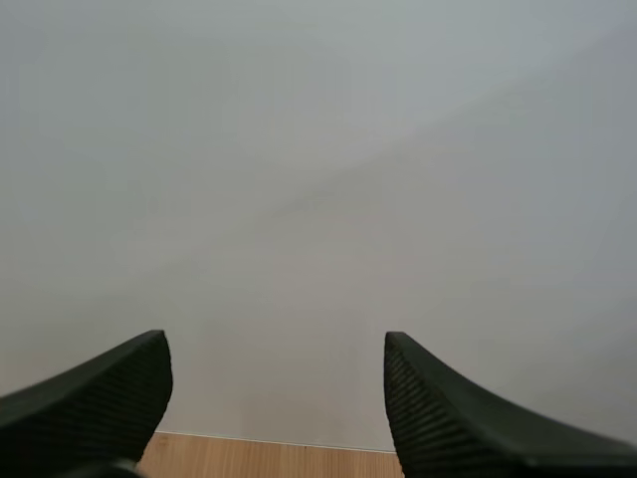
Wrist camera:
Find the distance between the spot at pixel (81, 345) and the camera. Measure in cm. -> About 34.3 cm.
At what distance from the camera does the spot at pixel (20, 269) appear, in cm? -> The spot at pixel (20, 269) sits about 28.8 cm away.
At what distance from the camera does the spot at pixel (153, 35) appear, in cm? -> The depth is 19.3 cm.
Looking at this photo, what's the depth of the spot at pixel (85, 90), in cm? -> Estimated at 20.9 cm.
